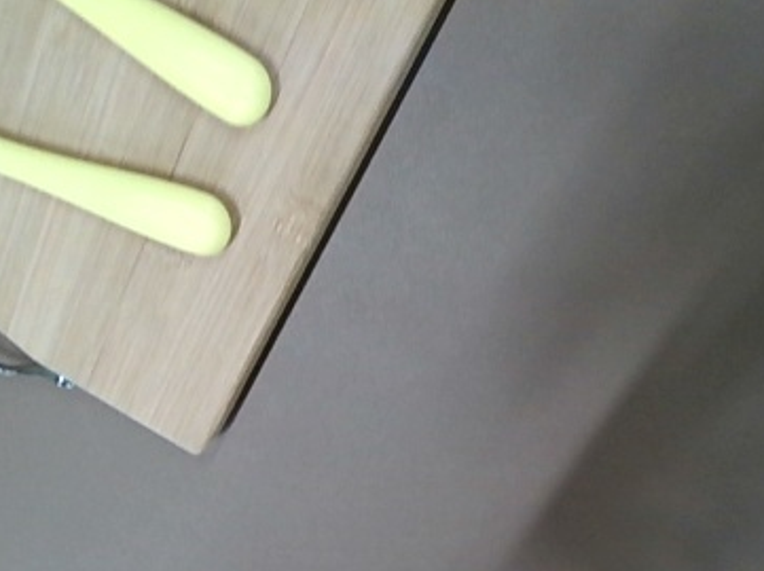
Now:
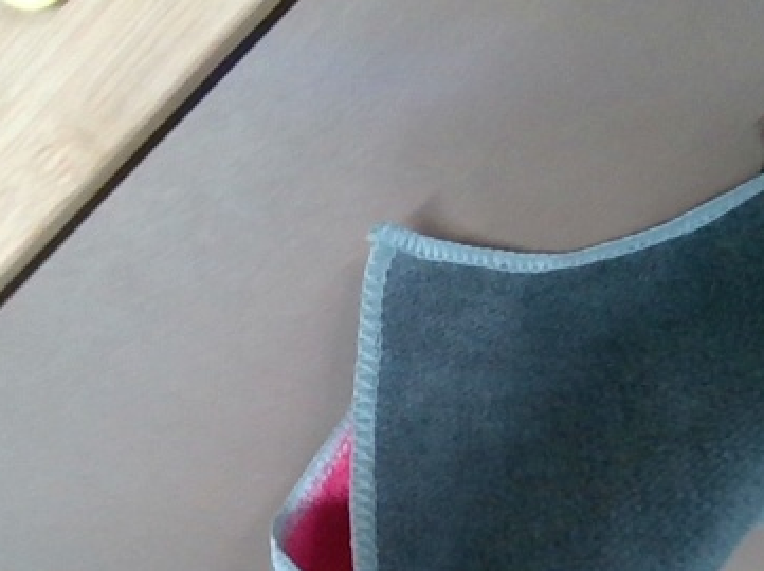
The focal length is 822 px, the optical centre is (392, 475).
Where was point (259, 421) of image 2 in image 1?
[487, 381]
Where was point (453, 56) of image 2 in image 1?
[566, 36]
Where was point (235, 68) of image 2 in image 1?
[400, 111]
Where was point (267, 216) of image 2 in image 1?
[453, 215]
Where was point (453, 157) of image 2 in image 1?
[588, 115]
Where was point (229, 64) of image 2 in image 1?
[395, 109]
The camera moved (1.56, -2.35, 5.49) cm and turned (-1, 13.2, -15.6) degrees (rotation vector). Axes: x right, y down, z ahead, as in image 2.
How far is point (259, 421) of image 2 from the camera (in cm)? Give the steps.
Same point in image 1: (487, 381)
Lens distortion: small
With the camera's turn undone = (487, 381) rotated by (1, -13.2, 15.6) degrees = (323, 370)
Parallax in x = 323 - 259 = 64 px
Pixels from centre = 323 - 392 = -69 px
Depth = (focal length * move right - pixels from centre * move ahead) / parallax = (822 * 1.56 - (-69) * 5.49) / 64 = (1282.32 - (-378.81)) / 64 = 1661.13 / 64 = 26.0 cm
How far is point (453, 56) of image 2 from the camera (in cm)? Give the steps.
Same point in image 1: (566, 36)
Lens distortion: small
With the camera's turn undone = (566, 36) rotated by (1, -13.2, 15.6) degrees = (487, 70)
Parallax in x = 487 - 453 = 34 px
Pixels from centre = 487 - 392 = 95 px
Depth = (focal length * move right - pixels from centre * move ahead) / parallax = (822 * 1.56 - 95 * 5.49) / 34 = (1282.32 - 521.55) / 34 = 760.77 / 34 = 22.4 cm
